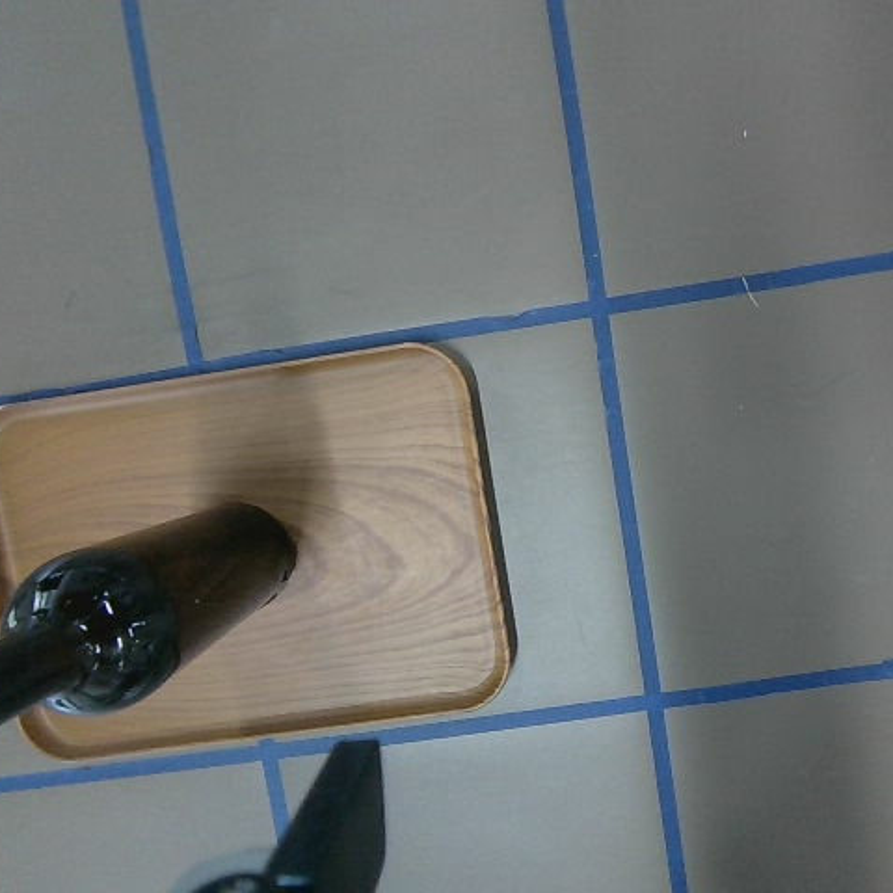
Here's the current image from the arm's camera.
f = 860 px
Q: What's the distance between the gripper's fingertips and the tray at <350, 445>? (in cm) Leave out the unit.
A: 38.8
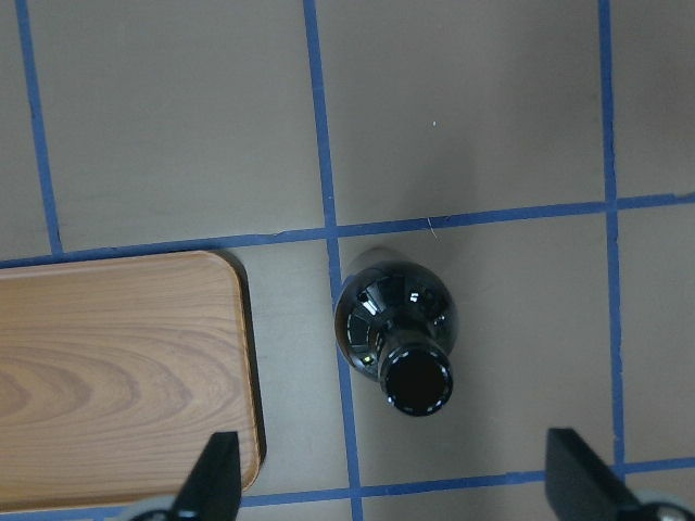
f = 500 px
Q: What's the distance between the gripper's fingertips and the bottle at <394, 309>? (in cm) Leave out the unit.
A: 11.9
